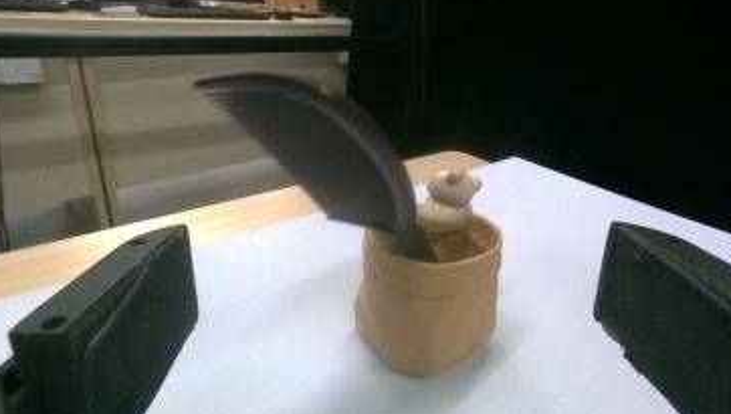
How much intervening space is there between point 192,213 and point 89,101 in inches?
40.23

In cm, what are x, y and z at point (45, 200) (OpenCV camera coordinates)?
(-90.5, -1.7, 120.2)

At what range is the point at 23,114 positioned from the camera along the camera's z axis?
1.096 meters

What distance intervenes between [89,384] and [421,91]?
1507 mm

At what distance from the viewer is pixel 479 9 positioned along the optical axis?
1.315 meters

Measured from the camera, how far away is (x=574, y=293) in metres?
0.333

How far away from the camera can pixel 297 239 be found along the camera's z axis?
1.204 ft

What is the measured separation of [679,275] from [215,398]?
0.704 feet

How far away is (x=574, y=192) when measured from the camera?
1.697 feet

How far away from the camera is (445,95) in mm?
1492

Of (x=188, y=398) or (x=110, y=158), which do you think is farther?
(x=110, y=158)

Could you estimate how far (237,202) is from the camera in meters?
0.461

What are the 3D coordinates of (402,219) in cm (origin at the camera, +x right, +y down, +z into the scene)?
(1.6, 0.5, 18.6)

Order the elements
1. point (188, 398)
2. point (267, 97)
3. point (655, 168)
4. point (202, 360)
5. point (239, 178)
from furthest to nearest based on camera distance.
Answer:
point (239, 178) > point (655, 168) > point (202, 360) > point (188, 398) > point (267, 97)

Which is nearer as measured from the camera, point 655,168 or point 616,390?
point 616,390

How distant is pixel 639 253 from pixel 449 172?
17.2 cm

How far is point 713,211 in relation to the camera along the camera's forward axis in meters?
0.913

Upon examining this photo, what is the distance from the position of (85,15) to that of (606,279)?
1439 millimetres

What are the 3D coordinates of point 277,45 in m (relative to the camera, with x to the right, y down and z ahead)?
(-0.226, -0.414, 1.120)

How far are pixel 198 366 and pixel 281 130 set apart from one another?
164 millimetres

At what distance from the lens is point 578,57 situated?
1.093 meters

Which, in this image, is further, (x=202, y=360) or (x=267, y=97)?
(x=202, y=360)

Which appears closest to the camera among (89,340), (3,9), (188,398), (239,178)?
(89,340)
